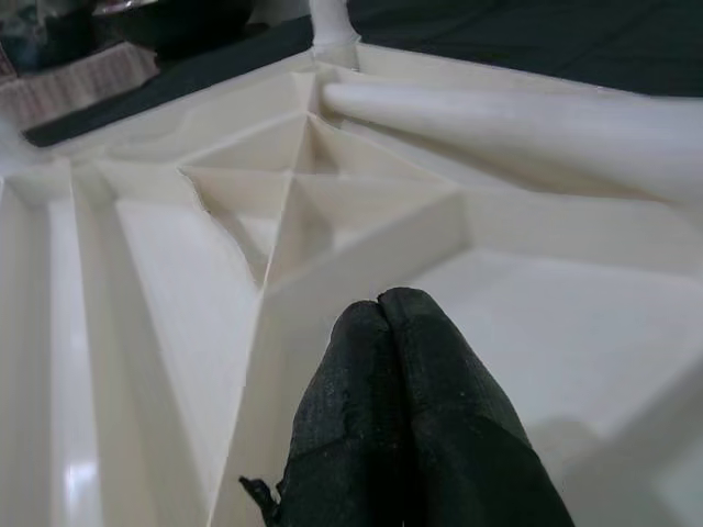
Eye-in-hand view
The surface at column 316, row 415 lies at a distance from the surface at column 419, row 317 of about three centimetres.
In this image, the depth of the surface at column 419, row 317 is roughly eight centimetres.
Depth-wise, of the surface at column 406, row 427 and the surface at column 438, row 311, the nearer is the surface at column 406, row 427.
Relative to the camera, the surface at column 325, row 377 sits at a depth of seven centimetres.
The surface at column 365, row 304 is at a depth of nine centimetres.
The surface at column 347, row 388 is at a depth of six centimetres.
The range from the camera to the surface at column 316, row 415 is six centimetres.
